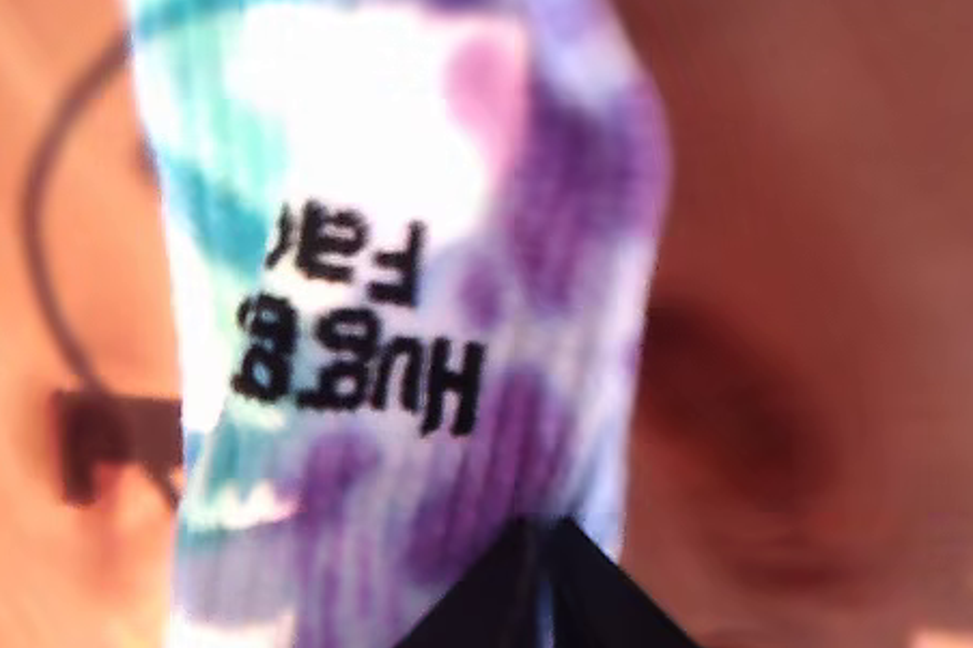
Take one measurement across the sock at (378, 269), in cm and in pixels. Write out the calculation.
Actual span ≈ 6.8 cm
Edge pixels: (173, 282), (652, 253)
Apparent span = √((652 - 173)² + (282 - 253)²) = 480 px
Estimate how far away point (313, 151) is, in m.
0.125
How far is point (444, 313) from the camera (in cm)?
12.4
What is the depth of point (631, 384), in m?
0.133
